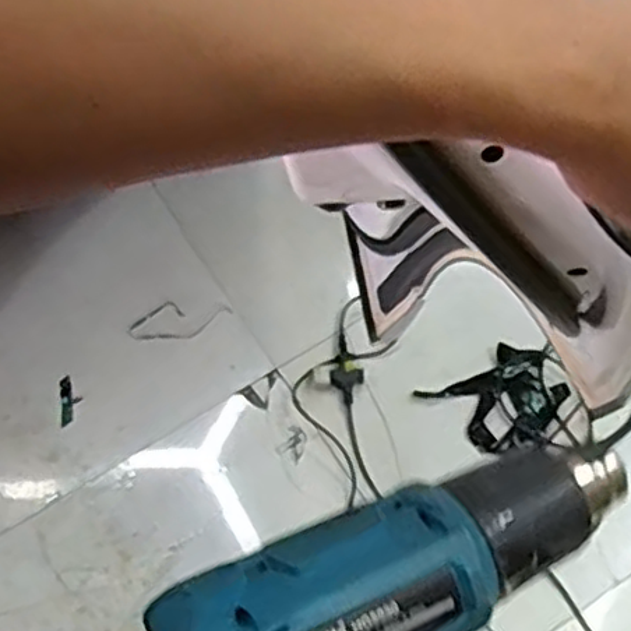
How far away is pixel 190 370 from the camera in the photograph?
4.867ft

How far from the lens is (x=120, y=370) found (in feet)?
4.867

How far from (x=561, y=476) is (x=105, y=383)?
3.912 feet

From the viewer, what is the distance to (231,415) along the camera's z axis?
4.780 ft

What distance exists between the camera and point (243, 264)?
1.513 metres

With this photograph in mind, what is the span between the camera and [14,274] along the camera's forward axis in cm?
152.5

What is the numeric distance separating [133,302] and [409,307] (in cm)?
61.7

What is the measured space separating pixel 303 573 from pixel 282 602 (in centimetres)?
1.7

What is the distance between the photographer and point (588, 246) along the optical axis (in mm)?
416

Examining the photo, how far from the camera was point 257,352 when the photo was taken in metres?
1.483

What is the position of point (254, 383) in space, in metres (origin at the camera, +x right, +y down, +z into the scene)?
(-0.108, 0.120, 1.473)

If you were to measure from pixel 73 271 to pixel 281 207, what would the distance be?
404 mm

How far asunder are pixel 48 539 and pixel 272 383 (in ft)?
1.505

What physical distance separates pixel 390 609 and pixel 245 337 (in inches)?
46.34

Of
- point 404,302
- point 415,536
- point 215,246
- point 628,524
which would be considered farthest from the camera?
point 215,246

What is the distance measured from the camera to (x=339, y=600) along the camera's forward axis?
330mm

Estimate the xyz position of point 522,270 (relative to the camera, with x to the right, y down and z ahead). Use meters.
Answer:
(0.118, -0.026, 0.483)

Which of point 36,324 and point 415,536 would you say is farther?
point 36,324

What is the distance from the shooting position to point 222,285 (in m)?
1.514

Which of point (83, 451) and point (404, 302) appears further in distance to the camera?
point (83, 451)

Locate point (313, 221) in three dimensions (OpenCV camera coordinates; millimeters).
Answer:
(-4, -166, 1477)

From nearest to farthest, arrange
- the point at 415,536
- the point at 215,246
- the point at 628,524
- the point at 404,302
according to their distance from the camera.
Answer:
the point at 415,536 < the point at 404,302 < the point at 628,524 < the point at 215,246

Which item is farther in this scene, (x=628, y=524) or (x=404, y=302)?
(x=628, y=524)
